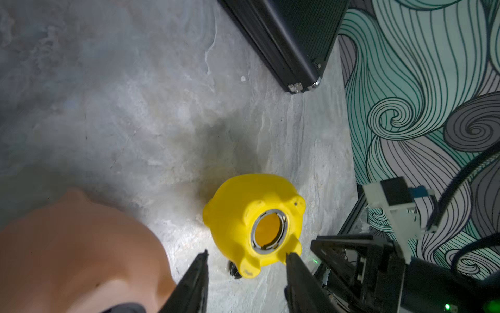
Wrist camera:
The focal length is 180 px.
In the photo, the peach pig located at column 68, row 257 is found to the left of the gripper.
